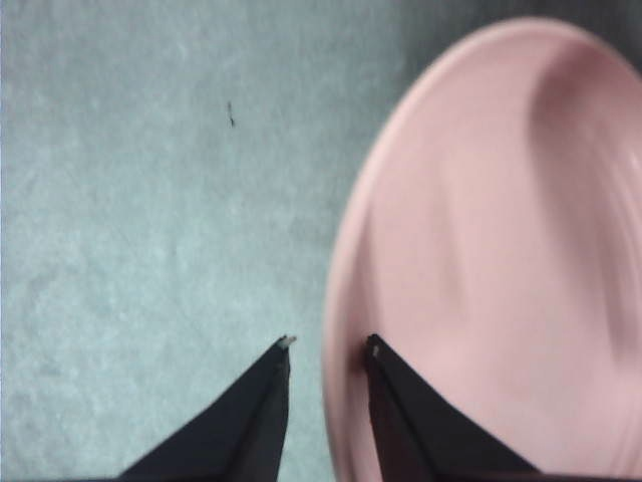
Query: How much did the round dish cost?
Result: The photo can't show what the dish cost, so I can't tell.
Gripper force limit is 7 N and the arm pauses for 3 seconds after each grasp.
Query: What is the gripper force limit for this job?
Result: The gripper force limit is 7 N.
Query: Camera distance of the surface at (338, 82)? Round it. Don't use digits.
Result: Twenty-seven centimetres
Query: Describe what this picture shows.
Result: A close-up view shows a pink plate or shallow bowl with a rounded rim on a mottled grey-green surface, with two dark gripper tips at its near edge.
Query: Say how much deeper the surface at (290, 36) sits than the surface at (452, 447). Round it. Don't use digits.
Result: Twenty centimetres
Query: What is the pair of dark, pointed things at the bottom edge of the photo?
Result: They look like the tips of the gripper's fingers.
Query: What's the depth of the pink plate located at (482, 261) in this frame? Round it. Don't use digits.
Result: Sixteen centimetres
